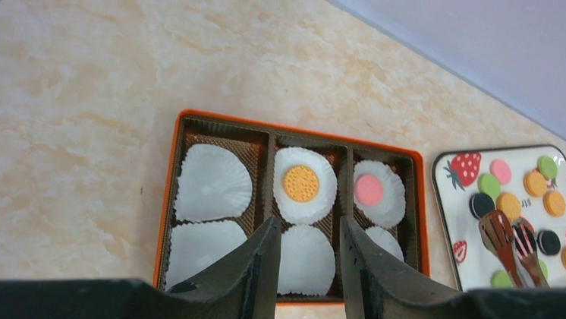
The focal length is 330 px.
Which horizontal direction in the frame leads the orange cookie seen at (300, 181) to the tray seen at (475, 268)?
Right
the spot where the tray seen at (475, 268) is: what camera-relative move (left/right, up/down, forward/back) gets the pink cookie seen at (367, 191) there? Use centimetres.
18.0 centimeters right, 12.4 centimeters down, 5.1 centimeters forward
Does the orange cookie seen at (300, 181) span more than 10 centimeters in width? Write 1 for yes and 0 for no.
0
